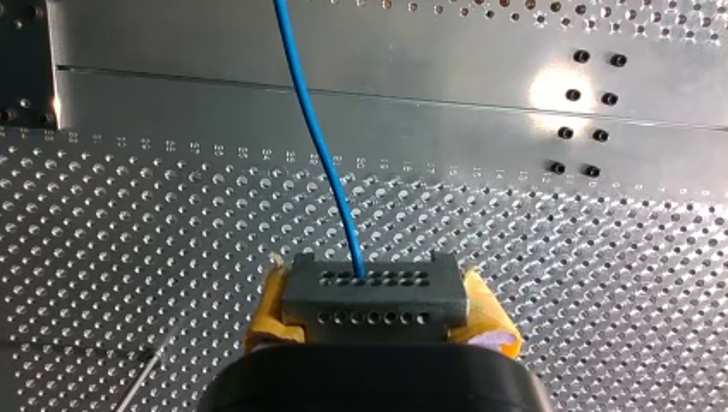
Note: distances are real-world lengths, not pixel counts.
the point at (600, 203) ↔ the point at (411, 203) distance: 16.4 cm
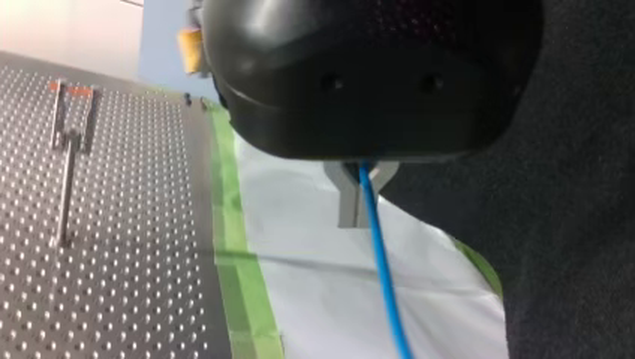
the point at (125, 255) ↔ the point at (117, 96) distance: 39.4 cm
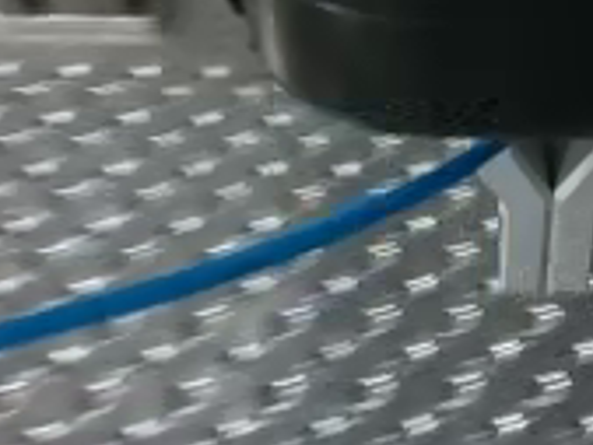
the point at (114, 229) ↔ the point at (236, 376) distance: 5.7 cm
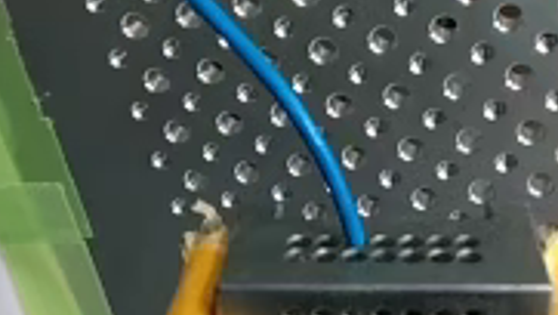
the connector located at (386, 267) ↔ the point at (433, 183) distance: 20.3 cm
